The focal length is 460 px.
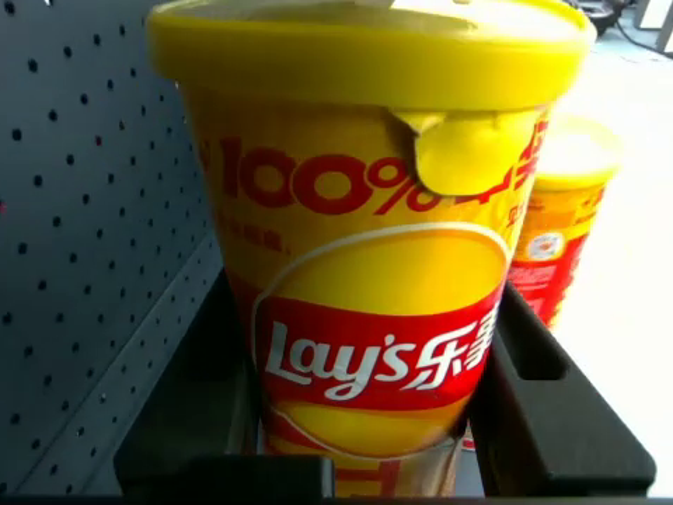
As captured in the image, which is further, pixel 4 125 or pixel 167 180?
pixel 167 180

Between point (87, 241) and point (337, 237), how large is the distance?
0.274 metres

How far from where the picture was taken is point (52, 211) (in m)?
0.257

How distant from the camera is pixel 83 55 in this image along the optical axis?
27.1cm

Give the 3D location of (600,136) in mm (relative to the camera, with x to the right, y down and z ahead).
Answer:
(119, -52, 208)

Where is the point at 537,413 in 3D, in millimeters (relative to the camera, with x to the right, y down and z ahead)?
(32, 26, 74)

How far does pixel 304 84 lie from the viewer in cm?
5.3

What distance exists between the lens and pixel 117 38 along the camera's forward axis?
0.298 metres

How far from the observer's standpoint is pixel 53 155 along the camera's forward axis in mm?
255

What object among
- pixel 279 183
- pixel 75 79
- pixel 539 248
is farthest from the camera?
pixel 75 79

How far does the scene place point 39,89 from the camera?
9.54 inches

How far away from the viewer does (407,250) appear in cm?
6.4

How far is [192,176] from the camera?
1.322 ft

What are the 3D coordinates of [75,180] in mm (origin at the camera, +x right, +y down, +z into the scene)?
(-159, -44, 272)

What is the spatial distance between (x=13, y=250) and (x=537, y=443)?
0.261m

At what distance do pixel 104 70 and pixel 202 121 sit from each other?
27.8 centimetres

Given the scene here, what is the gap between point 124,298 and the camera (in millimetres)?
326

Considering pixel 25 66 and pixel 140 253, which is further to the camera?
pixel 140 253

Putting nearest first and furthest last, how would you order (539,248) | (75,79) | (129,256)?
(539,248) → (75,79) → (129,256)

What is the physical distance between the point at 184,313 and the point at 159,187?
119mm

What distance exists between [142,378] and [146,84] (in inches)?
8.81

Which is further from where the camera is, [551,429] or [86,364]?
[86,364]
